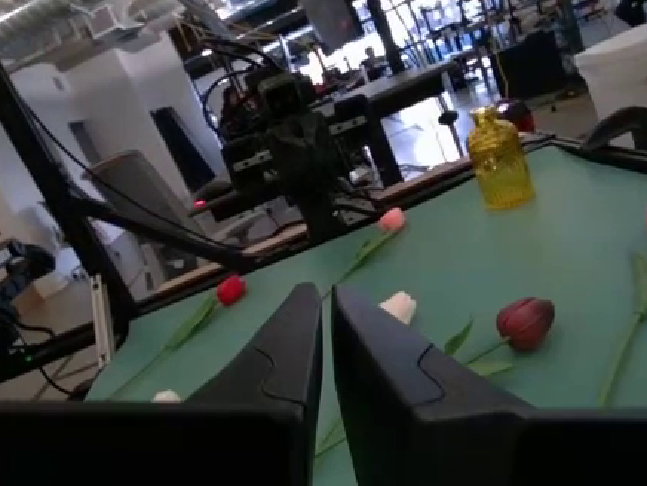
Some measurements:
Q: Would the left arm have the shorter reach to the yellow vase, if arms stood at the photo's left and right edges?
A: No.
Q: Suppose we store range-from-camera for the yellow vase and the green leaf at x=457, y=339. Which gets the maximum of the two ranges, the yellow vase or the green leaf at x=457, y=339?
A: The yellow vase.
Q: If the yellow vase must end up exactly halfway across the photo, which way does it travel, left or right?
A: Left.
Q: To keep the long leaf at x=190, y=327 from colliding with the green leaf at x=457, y=339, which sideways direction in the image should it not be moved, right or left?
A: Right.
Q: If a marble started at the long leaf at x=190, y=327 and rolled straight toward the left edge of the photo, would it cross the photo's centre line?
A: No.
Q: If pixels are streamed from the bottom row upward, does the long leaf at x=190, y=327 arrive before the yellow vase?
A: Yes.
